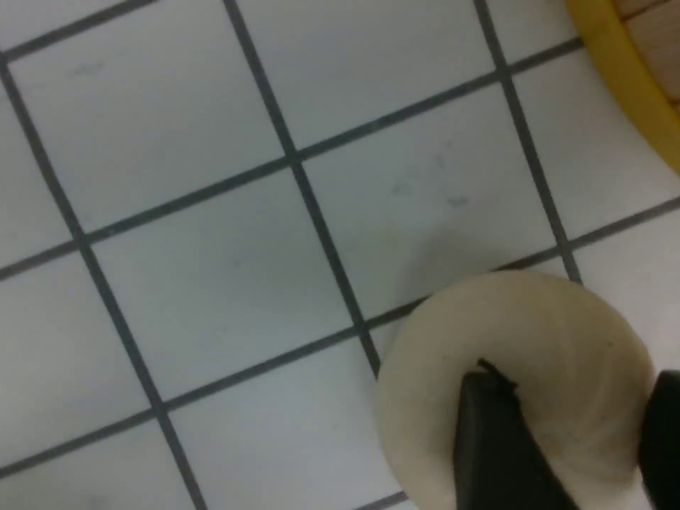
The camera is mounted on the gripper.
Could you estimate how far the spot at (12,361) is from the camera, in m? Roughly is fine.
0.14
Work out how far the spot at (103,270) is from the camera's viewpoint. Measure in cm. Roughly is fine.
13
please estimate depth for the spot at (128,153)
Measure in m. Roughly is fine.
0.13
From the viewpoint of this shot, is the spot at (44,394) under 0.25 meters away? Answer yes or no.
yes
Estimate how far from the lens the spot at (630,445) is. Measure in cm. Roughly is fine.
11
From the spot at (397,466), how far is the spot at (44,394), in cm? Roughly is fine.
8
